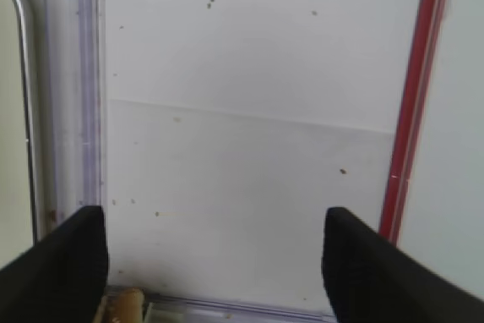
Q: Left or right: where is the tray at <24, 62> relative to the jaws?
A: I'm going with left.
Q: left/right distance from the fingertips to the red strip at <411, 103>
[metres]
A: Approximately 0.098 metres to the right.
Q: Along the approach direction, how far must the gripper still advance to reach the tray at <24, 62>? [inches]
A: Approx. 4.4 inches.
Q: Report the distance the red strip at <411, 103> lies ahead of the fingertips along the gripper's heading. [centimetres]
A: About 9.6 centimetres, forward only.
